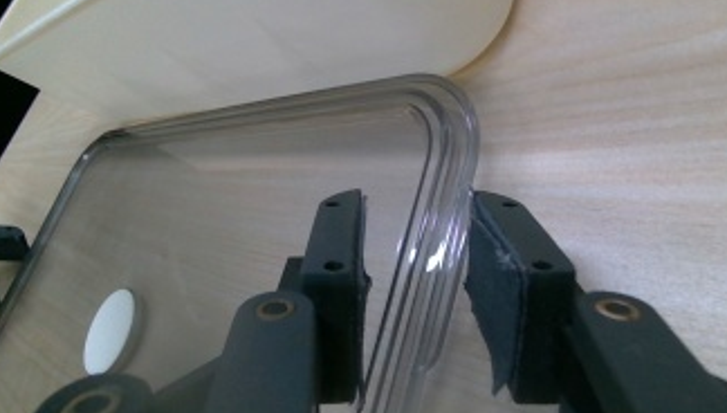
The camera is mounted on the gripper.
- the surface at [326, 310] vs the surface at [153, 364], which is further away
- the surface at [153, 364]
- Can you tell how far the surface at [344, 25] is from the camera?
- about 13.5 cm
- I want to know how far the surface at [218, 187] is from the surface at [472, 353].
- about 13.9 cm
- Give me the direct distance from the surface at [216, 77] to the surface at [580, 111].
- about 13.5 cm
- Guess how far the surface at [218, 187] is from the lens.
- about 20.8 cm
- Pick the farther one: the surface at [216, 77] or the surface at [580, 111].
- the surface at [216, 77]
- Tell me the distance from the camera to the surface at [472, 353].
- about 10.6 cm
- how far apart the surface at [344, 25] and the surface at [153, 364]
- about 13.9 cm
